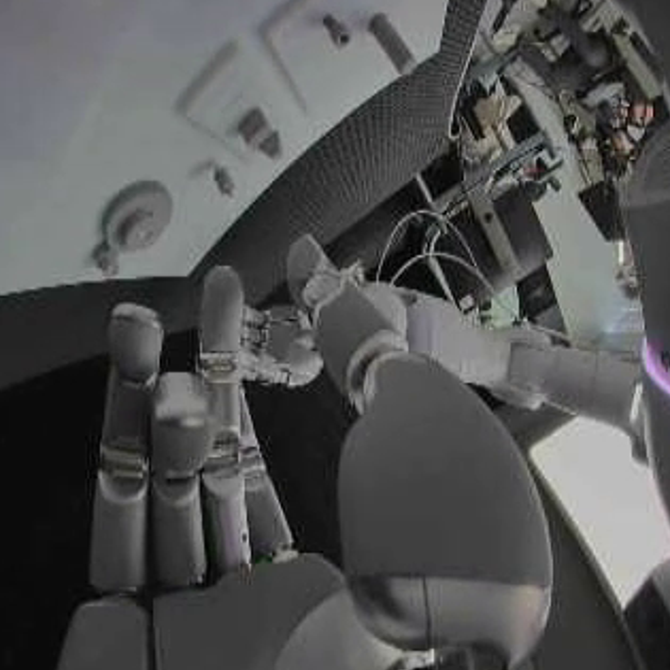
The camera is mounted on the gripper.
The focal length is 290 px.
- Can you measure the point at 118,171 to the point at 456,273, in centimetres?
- 136.2 centimetres
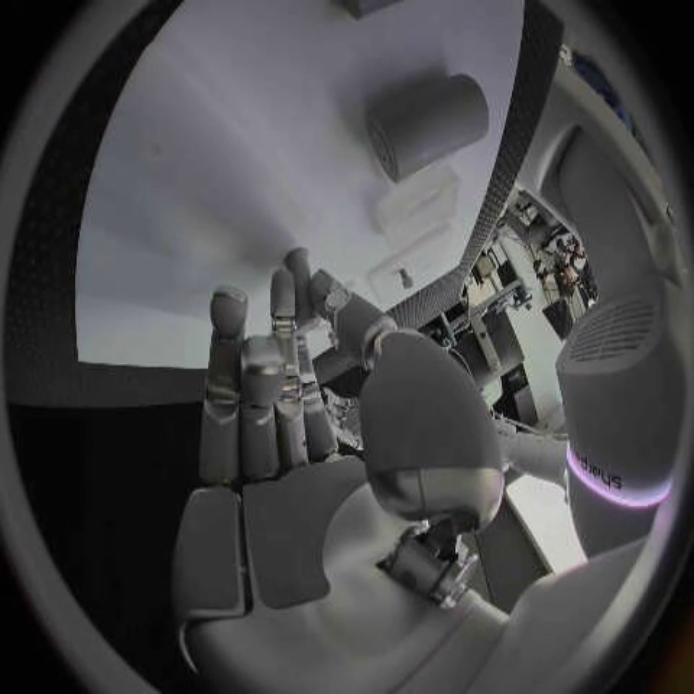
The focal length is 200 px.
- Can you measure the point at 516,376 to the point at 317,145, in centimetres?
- 434.9 centimetres
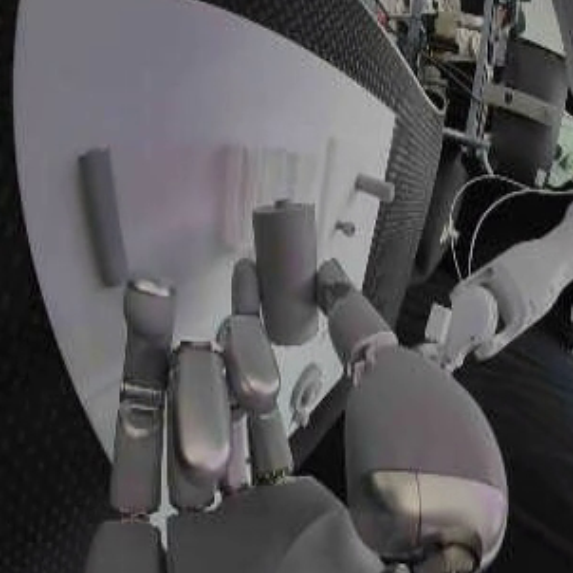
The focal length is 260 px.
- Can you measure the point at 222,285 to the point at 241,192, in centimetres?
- 5.4 centimetres
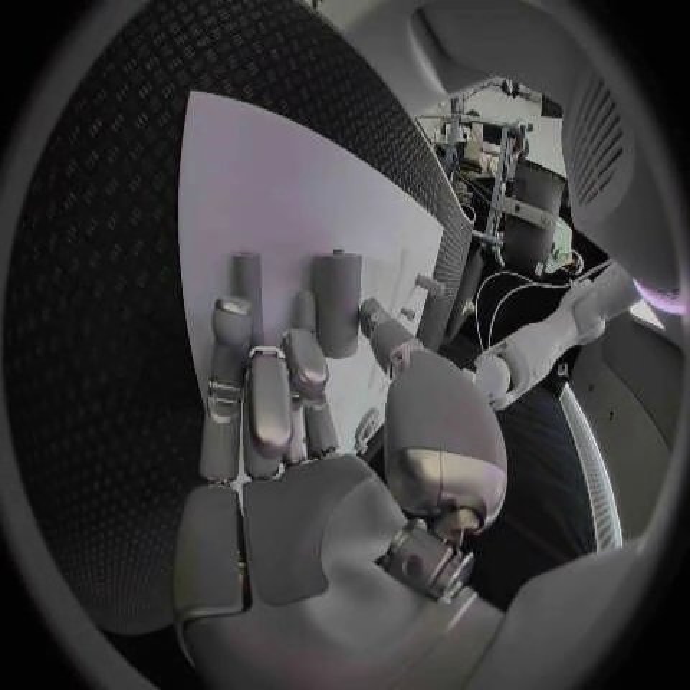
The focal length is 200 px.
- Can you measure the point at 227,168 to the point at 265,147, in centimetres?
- 2.3 centimetres
